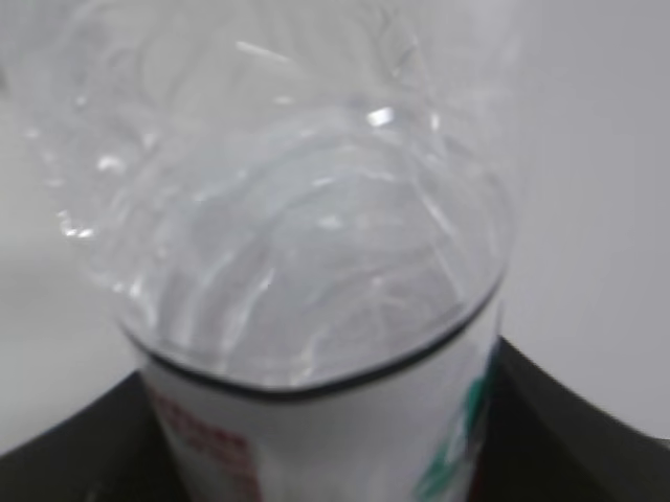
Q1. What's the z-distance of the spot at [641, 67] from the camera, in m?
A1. 0.284 meters

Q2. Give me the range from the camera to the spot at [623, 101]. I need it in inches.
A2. 11.4 inches

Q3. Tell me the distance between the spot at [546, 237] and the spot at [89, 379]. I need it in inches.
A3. 10.0 inches

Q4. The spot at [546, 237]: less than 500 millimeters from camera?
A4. yes

